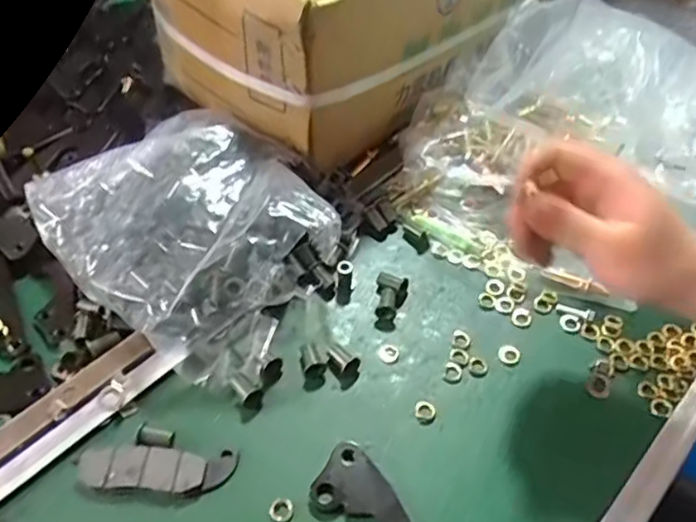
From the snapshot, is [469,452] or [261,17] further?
[261,17]

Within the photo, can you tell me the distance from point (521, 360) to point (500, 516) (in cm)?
10.1

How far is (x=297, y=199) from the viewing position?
37.5cm

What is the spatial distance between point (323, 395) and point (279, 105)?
0.719 feet

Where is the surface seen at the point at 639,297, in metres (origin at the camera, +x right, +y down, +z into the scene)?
(0.149, 0.018, 0.305)

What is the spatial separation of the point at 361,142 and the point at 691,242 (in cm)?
31.7

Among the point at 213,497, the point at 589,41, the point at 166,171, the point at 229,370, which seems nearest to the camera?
the point at 213,497

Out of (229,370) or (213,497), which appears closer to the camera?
(213,497)

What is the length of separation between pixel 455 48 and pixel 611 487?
36.9 centimetres

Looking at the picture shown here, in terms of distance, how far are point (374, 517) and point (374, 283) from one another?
164 mm

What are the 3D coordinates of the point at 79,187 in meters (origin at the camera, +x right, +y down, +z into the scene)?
(-0.197, -0.054, 0.440)

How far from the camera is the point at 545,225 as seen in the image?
0.992 ft

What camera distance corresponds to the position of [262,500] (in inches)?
13.23

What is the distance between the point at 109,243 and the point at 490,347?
26.7 centimetres

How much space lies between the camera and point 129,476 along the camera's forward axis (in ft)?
1.11

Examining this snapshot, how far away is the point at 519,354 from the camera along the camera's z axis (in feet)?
1.29

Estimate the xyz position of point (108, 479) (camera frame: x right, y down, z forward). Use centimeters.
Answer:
(-13.6, 12.3, 33.8)

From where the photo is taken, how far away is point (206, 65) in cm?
47.6

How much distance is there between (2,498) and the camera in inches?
13.16

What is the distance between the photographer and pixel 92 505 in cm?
33.2

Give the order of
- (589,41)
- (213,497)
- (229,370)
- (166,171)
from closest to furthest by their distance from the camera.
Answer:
(213,497) < (229,370) < (166,171) < (589,41)

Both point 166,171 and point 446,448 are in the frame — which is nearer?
point 446,448

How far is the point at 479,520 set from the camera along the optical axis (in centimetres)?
32.9
